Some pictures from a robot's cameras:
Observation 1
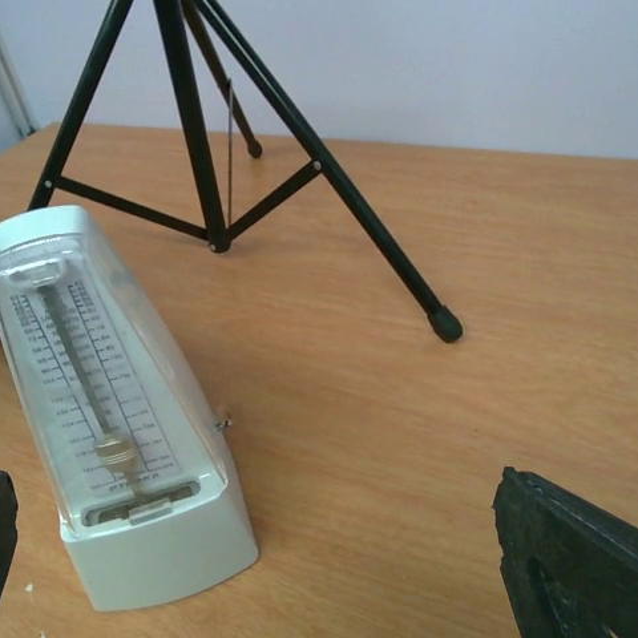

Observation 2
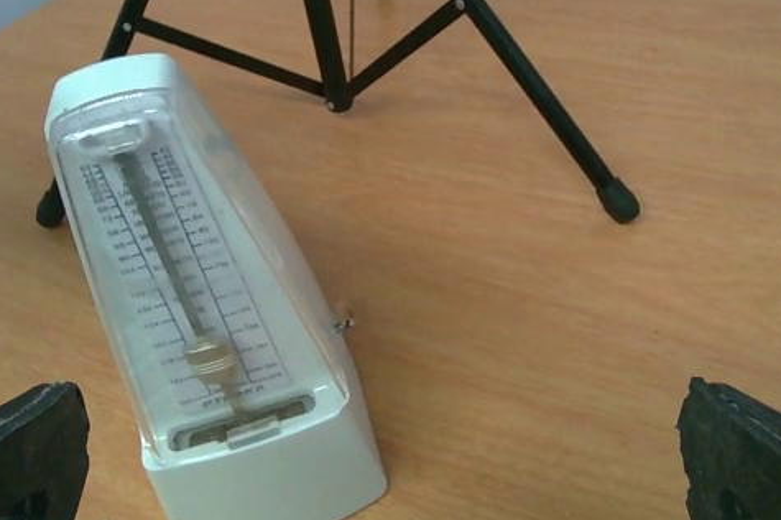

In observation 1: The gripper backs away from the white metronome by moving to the right.
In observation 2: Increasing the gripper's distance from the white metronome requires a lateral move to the right.
